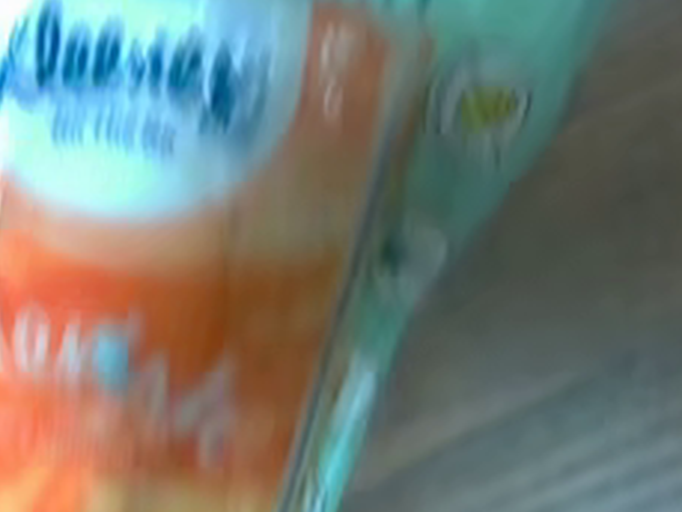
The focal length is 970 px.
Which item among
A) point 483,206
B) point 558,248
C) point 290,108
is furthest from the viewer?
point 558,248

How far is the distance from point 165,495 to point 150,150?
0.041 metres

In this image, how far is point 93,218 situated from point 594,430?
0.168 metres

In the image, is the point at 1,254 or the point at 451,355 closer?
the point at 1,254

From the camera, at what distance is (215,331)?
0.332 ft

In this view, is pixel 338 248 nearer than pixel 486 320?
Yes

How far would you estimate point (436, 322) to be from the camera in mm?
235

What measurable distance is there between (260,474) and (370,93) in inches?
1.74

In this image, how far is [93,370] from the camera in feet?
0.340

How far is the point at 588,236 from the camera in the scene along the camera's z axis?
0.742ft

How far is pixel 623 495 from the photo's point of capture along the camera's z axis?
238mm

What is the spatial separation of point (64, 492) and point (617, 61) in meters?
0.156

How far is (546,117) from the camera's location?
12.2 centimetres

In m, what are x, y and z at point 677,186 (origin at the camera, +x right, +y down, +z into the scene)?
(0.072, -0.015, 0.221)

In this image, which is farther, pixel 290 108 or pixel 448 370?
pixel 448 370

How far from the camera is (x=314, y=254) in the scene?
0.100m

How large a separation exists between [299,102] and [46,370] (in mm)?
41

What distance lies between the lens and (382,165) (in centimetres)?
9.9

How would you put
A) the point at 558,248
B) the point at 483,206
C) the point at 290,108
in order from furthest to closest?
the point at 558,248 → the point at 483,206 → the point at 290,108

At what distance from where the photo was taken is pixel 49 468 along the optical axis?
10.9 cm

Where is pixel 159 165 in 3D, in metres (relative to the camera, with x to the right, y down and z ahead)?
(-0.018, -0.009, 0.096)

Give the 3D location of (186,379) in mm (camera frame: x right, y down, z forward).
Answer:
(-17, 13, 103)

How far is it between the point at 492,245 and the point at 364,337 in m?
0.119
